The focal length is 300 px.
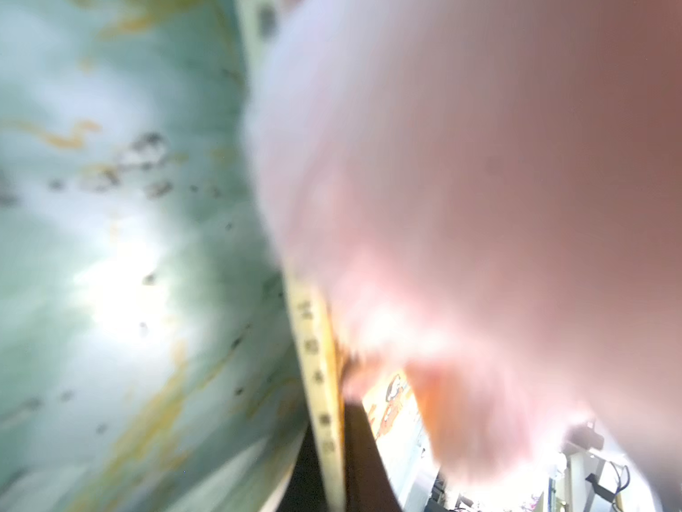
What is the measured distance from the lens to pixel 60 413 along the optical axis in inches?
1.35

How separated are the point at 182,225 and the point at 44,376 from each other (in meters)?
0.021

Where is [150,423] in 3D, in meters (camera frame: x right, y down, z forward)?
(-0.028, 0.022, 0.044)

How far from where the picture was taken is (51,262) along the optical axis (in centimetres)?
3.0

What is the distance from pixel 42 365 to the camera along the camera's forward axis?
0.032 meters

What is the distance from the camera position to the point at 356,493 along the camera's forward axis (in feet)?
0.203

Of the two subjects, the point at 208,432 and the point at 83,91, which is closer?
the point at 83,91

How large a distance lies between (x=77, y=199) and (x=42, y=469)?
0.095 feet

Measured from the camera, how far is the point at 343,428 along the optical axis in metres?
0.073

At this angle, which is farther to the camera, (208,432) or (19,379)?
(208,432)

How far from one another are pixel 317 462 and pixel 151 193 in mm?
62

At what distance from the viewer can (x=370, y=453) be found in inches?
2.82

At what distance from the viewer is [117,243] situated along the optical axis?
3.4 cm

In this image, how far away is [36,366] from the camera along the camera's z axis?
0.031 meters

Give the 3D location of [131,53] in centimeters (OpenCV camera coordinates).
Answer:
(-2.3, -2.1, 3.1)

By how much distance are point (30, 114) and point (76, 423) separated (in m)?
0.032

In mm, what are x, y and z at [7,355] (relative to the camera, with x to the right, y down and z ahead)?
(-33, 9, 29)

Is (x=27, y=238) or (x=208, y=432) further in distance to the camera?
(x=208, y=432)

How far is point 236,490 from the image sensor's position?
6.8 centimetres
